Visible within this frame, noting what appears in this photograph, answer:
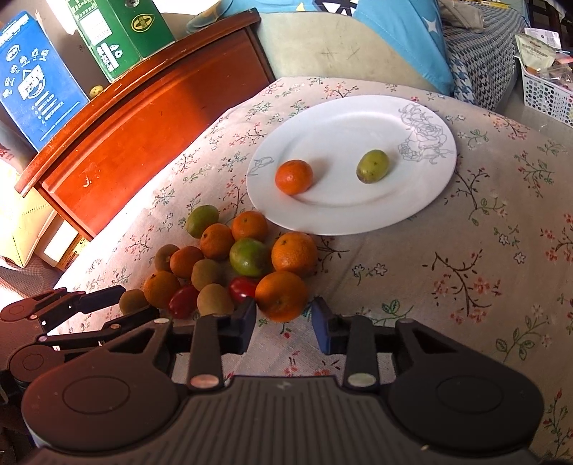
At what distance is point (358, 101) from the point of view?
0.275m

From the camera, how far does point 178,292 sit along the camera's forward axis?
20.0cm

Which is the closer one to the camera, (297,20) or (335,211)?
(335,211)

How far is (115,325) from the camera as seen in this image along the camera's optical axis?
168 mm

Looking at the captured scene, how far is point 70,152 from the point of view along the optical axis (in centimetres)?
28.7

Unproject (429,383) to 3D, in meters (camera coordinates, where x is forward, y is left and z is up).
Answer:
(0.050, -0.035, -0.034)

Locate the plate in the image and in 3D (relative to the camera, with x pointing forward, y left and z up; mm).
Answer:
(322,218), at (198, -30, 17)

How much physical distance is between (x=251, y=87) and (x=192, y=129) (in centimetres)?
13.9

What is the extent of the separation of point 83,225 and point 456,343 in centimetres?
48.4

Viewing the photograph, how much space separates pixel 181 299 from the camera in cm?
19.6

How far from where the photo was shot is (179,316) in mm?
195

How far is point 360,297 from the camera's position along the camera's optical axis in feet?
0.535

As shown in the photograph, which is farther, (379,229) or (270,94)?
(270,94)

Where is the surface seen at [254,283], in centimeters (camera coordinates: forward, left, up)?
(18.3, 1.9, -3.0)

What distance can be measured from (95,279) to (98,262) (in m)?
0.030

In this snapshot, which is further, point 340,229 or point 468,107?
point 468,107

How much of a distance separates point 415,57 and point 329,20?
0.133m

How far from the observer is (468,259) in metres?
0.146
